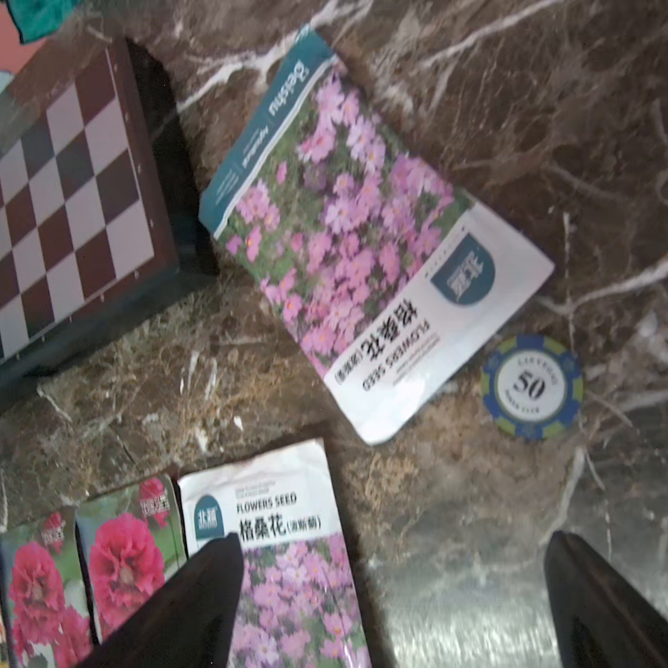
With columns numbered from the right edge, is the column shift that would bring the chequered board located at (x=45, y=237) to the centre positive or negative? negative
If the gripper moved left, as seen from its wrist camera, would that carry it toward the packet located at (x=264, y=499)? yes
